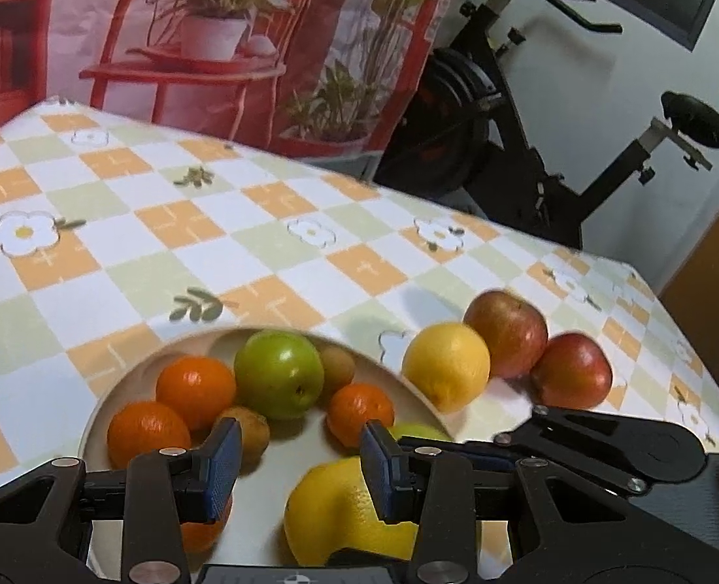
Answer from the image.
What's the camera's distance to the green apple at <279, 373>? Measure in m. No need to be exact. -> 0.23 metres
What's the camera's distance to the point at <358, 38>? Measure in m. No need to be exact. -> 1.06 metres
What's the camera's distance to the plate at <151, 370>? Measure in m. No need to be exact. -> 0.23 metres
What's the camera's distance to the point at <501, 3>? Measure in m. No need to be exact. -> 1.19 metres
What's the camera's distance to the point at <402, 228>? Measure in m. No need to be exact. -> 0.49 metres
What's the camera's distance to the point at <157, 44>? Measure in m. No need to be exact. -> 0.71 metres
